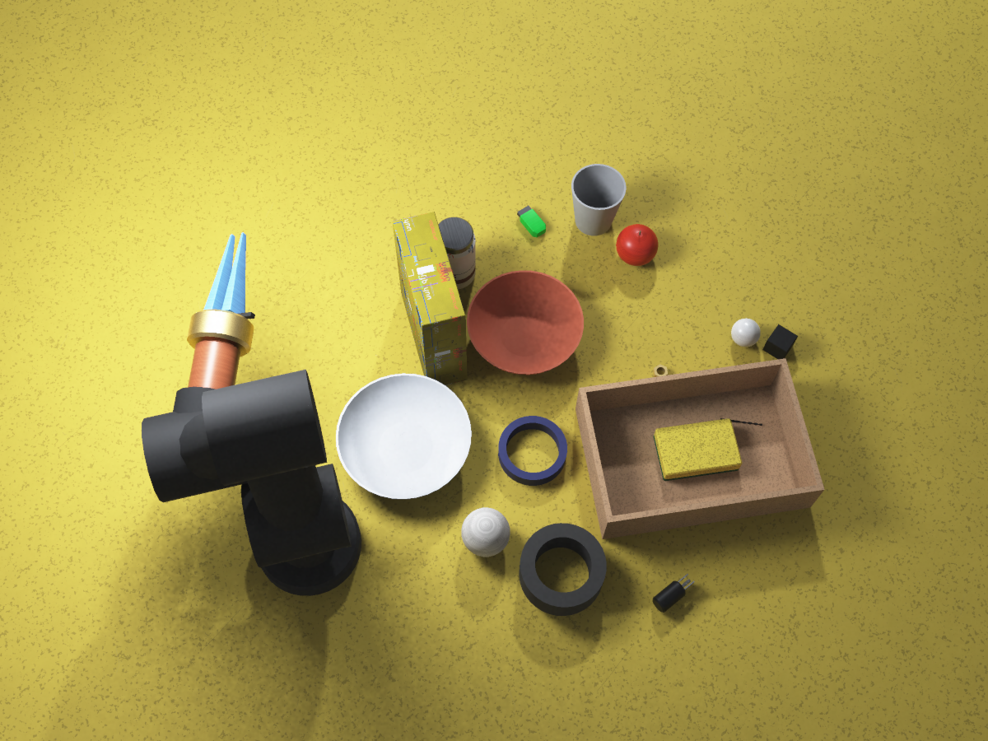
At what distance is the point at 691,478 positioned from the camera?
5.526 ft

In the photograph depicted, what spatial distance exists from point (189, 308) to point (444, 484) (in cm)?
49.7

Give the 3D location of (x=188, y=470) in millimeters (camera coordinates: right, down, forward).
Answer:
(-375, 123, 1451)

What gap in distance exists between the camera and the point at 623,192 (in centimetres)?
178.3

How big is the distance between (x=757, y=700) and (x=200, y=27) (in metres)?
1.41

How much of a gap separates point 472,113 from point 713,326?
0.54 m

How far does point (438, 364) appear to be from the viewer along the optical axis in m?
1.68

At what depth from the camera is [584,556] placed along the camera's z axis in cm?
162.2

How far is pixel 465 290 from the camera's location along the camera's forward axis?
1815 millimetres

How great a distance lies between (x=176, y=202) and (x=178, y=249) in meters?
0.09

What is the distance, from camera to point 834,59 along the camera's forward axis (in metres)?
2.01

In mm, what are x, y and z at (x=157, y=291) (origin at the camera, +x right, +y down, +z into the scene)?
(-514, -120, 1808)

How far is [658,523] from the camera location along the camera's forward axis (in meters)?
1.62

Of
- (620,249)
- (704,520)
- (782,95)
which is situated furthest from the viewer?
(782,95)

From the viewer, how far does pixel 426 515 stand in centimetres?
166.0

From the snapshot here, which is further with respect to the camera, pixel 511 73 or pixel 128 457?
pixel 511 73

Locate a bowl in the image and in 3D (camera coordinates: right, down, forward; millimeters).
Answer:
[525,322], at (48, -73, 1788)

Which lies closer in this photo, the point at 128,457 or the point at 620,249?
the point at 128,457
